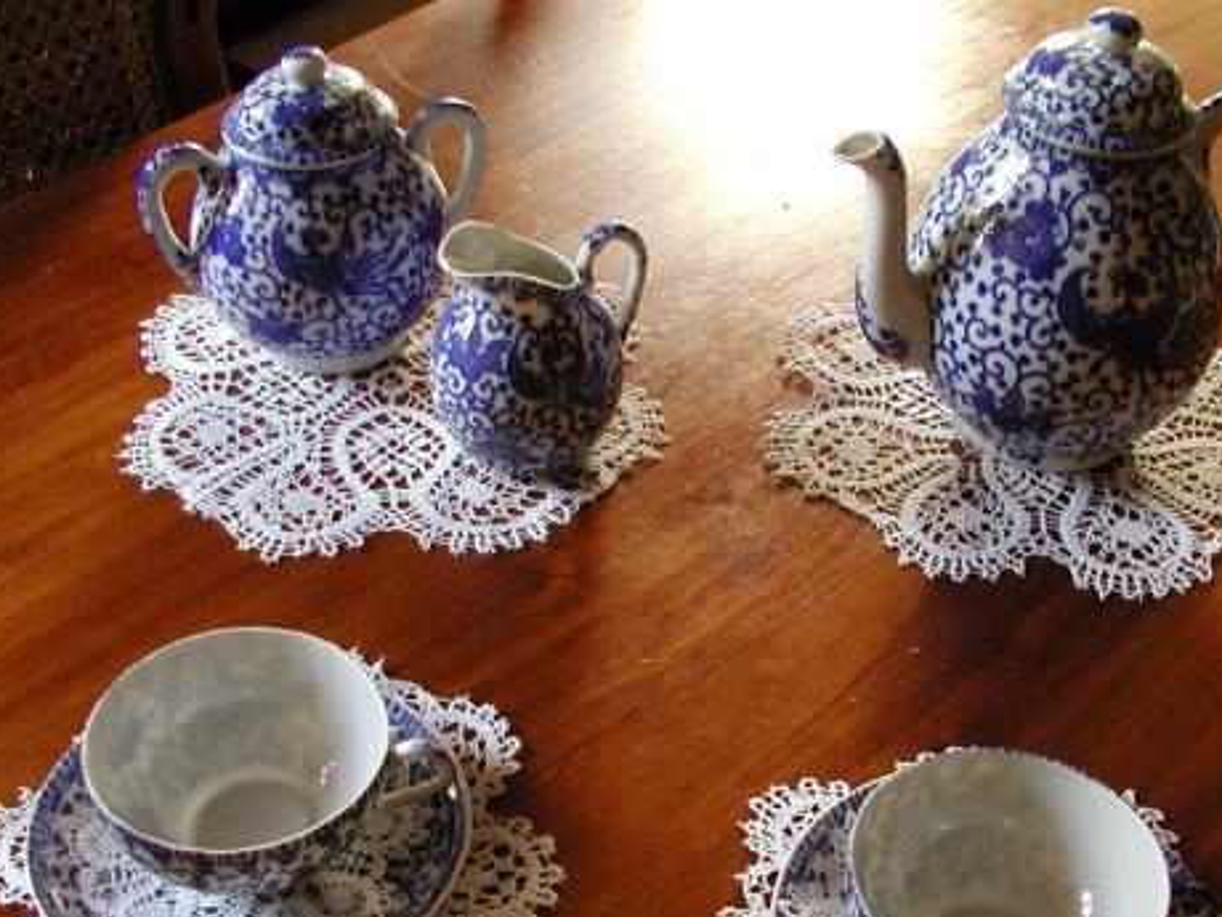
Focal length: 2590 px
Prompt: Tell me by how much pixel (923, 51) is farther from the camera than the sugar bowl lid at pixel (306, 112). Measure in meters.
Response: Approximately 0.353 m

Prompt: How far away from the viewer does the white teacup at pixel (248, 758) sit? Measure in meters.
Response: Approximately 0.889 m

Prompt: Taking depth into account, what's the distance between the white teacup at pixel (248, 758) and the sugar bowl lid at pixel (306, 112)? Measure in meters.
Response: Approximately 0.264 m

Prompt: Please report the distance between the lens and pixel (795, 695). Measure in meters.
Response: Approximately 0.950 m

